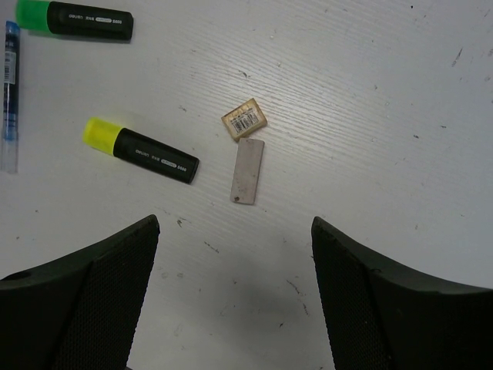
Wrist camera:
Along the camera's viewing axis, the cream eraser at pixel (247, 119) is 24.9 cm out.
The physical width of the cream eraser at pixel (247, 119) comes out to 3.1 cm.
